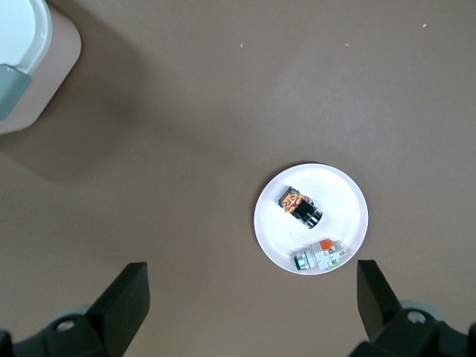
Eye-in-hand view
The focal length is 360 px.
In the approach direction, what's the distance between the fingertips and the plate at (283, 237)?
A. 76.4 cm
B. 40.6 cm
B.
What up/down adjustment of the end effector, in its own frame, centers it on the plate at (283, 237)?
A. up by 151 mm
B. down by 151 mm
B.
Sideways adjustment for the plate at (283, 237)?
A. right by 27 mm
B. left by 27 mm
A.
